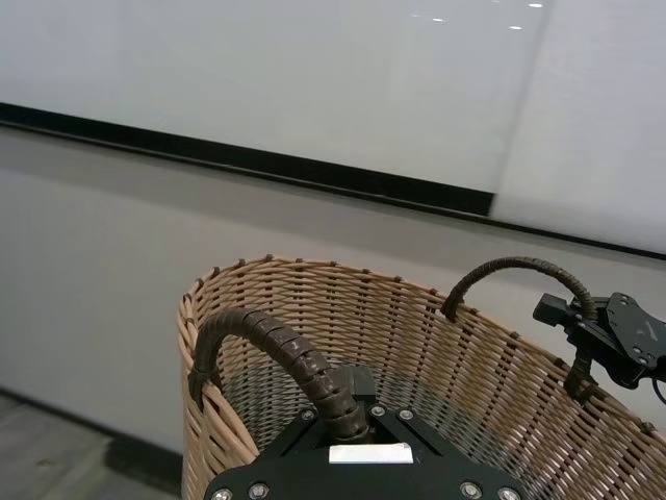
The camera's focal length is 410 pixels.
Query: Is point (354, 169) nearer than 10 inches to the camera or not? (yes/no)
Result: no
Query: Point (146, 288) and point (545, 236): which one is nearer to the camera?
Result: point (545, 236)
Query: Could you estimate how far the black strip at (261, 160) is from the camera?
Result: roughly 33.4 inches
